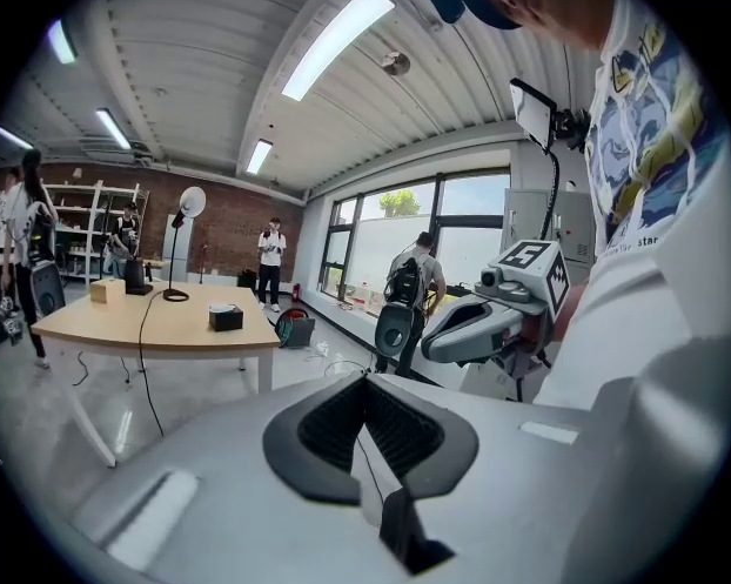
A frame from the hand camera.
Of the two, pixel (x=323, y=282) and pixel (x=260, y=349), the farther is pixel (x=323, y=282).
Between pixel (x=215, y=290) and pixel (x=330, y=131), the object deeper in the scene is pixel (x=330, y=131).
As the crow flies, pixel (x=330, y=131) to pixel (x=260, y=349) is 2.79 meters.
Depth comparison of pixel (x=215, y=206) and pixel (x=281, y=187): the farther is pixel (x=281, y=187).
The actual distance between pixel (x=444, y=262) and pixel (x=215, y=206) is close to 4.79 meters.
Pixel (x=444, y=262) appears at a camera distance of 2.06 meters.
From pixel (x=323, y=282) to pixel (x=215, y=290) it is 3.12 meters.
